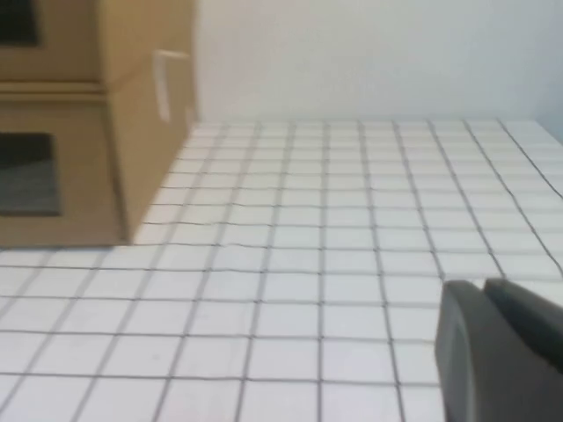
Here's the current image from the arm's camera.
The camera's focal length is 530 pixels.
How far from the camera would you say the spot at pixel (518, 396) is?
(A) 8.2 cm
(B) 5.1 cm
B

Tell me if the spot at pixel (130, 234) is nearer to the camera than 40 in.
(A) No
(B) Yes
B

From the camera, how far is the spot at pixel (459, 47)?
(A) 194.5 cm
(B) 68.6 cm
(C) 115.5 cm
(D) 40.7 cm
B

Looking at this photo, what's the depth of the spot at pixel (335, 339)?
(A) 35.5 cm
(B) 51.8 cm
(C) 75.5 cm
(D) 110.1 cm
A

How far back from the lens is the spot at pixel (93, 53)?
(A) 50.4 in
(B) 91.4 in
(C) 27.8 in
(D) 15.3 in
D

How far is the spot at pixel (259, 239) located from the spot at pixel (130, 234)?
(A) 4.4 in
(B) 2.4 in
A

